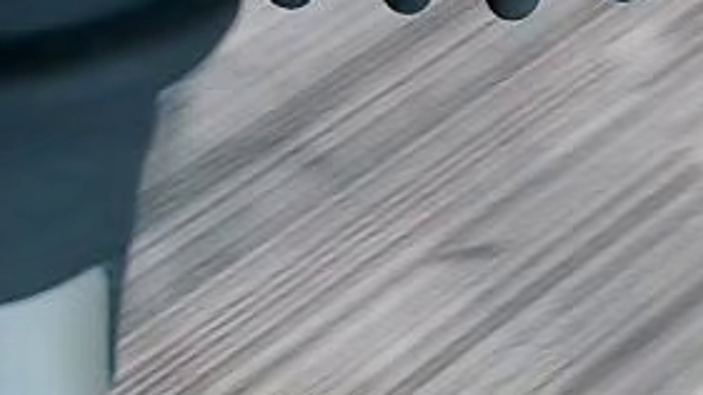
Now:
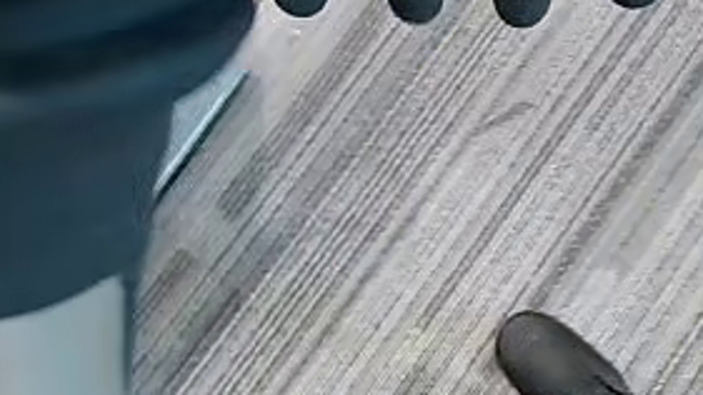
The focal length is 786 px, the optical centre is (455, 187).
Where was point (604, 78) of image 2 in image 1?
[599, 252]
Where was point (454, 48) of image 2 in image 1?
[441, 153]
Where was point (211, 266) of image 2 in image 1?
hidden
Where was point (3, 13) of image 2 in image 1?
on the gripper
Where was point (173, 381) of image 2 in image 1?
out of view
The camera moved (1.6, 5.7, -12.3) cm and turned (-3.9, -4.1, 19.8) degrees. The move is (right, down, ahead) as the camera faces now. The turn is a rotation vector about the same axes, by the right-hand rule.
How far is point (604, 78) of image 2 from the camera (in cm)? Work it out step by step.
Match in image 1: (599, 252)
Lens distortion: small
Without the rotation = (599, 252) rotated by (3.9, 4.1, -19.8) degrees = (661, 137)
Disparity in y = 137 - 78 = 59 px
Pixels from centre = 137 - 187 = -50 px
Depth = (focal length * move down - pixels from centre * move ahead) / disparity = (786 * 5.7 - (-50) * (-12.3)) / 59 = (4480.2 - 615) / 59 = 3865.2 / 59 = 65.5 cm
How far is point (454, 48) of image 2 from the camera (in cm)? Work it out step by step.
Match in image 1: (441, 153)
Lens distortion: small
Without the rotation = (441, 153) rotated by (3.9, 4.1, -19.8) degrees = (476, 97)
Disparity in y = 97 - 48 = 49 px
Pixels from centre = 97 - 187 = -90 px
Depth = (focal length * move down - pixels from centre * move ahead) / disparity = (786 * 5.7 - (-90) * (-12.3)) / 49 = (4480.2 - 1107) / 49 = 3373.2 / 49 = 68.8 cm
